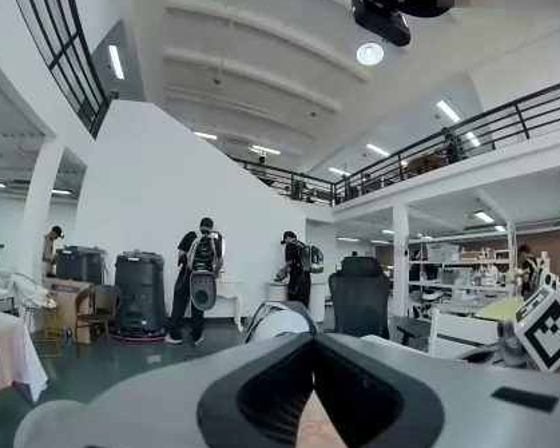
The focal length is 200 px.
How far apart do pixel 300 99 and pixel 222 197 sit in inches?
167.91

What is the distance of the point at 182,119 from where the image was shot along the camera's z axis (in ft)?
22.670

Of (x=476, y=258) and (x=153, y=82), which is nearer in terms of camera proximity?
(x=476, y=258)

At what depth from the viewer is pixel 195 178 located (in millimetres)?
3303

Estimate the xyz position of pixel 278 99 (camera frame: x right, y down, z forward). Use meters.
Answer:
(-0.128, -3.824, 5.748)

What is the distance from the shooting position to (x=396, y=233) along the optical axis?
3634 mm

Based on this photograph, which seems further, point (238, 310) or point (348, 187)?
point (348, 187)

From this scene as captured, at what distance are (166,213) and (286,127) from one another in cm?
544.7

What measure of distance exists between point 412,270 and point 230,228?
367.6 cm

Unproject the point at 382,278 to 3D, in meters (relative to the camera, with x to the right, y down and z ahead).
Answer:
(0.827, 0.447, 1.467)

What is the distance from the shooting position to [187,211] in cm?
319.4

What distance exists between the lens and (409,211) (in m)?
4.080

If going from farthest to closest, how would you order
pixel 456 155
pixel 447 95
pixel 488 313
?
1. pixel 447 95
2. pixel 456 155
3. pixel 488 313

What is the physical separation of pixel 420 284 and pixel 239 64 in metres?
6.726

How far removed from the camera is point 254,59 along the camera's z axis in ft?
15.030

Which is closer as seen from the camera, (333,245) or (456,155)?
(456,155)

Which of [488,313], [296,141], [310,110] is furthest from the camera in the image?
[296,141]

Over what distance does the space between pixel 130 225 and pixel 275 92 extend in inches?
203.00

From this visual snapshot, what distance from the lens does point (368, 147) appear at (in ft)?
20.546

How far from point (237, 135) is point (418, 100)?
6042mm

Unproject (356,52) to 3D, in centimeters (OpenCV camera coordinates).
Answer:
(170.4, -425.4, 391.6)

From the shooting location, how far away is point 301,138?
739.2cm

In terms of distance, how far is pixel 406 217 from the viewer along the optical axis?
140.10 inches
